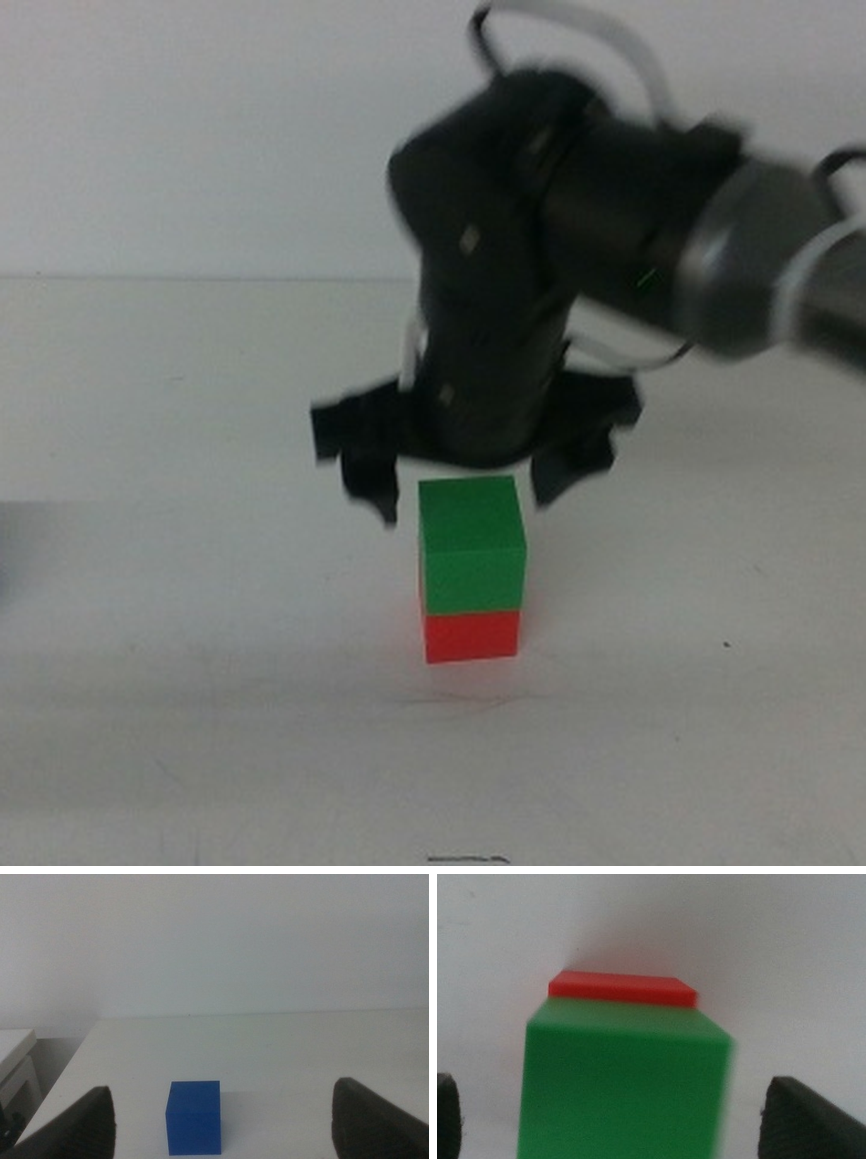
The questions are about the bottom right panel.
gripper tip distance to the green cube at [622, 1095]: 32 mm
